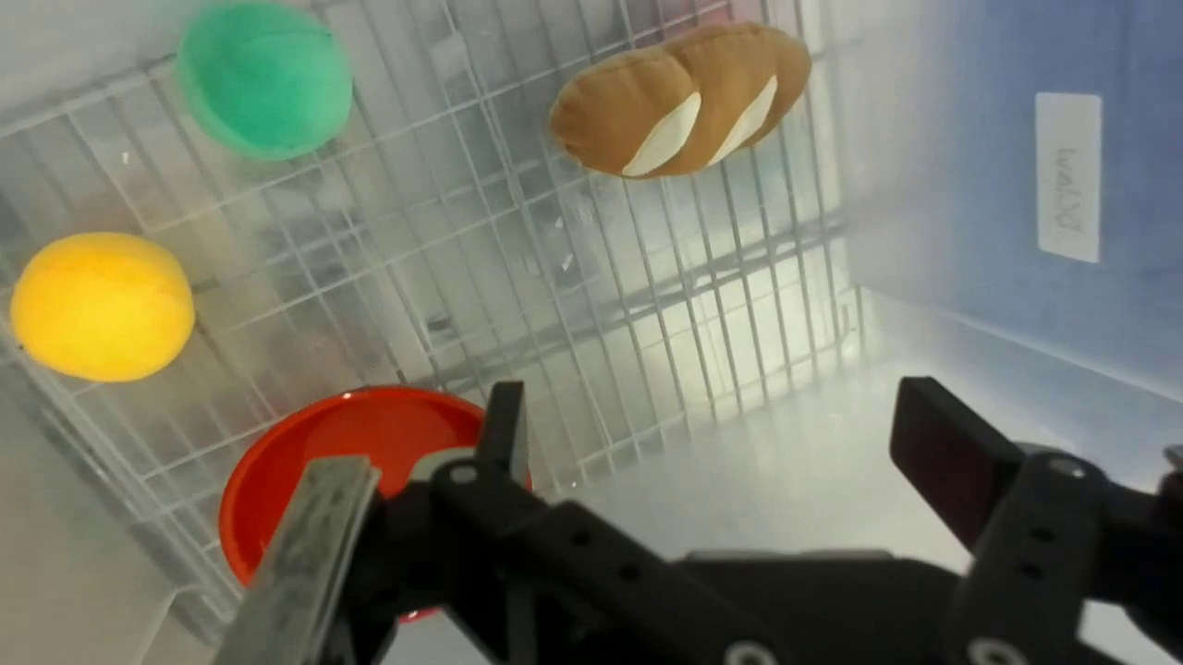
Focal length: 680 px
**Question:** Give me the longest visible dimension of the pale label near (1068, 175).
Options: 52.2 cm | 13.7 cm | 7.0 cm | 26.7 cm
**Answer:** 7.0 cm

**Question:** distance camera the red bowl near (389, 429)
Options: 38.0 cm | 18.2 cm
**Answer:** 38.0 cm

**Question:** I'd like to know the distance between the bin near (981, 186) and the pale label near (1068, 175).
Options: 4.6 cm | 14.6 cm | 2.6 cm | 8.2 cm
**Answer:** 4.6 cm

